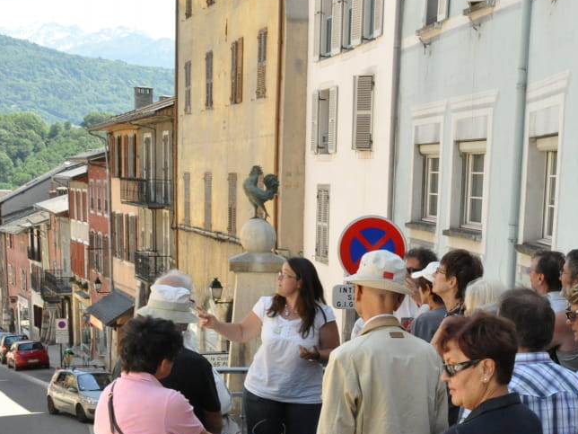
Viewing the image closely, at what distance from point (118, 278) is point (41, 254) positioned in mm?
21199

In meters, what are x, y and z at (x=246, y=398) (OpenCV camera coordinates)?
(-0.27, 1.17, 5.44)

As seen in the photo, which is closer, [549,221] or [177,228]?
[549,221]

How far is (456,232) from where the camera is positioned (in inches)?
432

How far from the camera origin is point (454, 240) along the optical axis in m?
11.1

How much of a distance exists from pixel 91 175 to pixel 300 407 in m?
38.4

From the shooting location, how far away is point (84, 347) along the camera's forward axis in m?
45.3

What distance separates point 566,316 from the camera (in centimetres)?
448

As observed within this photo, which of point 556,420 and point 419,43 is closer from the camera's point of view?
point 556,420

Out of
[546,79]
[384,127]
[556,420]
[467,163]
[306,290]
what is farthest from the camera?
[384,127]

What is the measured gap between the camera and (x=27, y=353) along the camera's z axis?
39.3 meters

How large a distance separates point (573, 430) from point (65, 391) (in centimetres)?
2026

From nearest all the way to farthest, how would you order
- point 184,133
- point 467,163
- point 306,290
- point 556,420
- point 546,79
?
point 556,420, point 306,290, point 546,79, point 467,163, point 184,133

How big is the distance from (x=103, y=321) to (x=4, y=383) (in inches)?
175

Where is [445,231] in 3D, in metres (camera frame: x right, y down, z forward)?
(2.08, 0.19, 11.27)

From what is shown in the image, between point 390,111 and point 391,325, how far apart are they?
10.5 meters

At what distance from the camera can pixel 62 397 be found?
22.2m

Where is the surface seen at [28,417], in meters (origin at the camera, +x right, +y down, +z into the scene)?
(-6.84, 5.25, 22.04)

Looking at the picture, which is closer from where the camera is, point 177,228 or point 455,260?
point 455,260

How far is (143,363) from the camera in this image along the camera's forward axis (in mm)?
3867

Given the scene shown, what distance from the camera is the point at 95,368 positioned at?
116ft

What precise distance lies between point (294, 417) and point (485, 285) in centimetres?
154

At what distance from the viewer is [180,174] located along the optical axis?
2827 centimetres
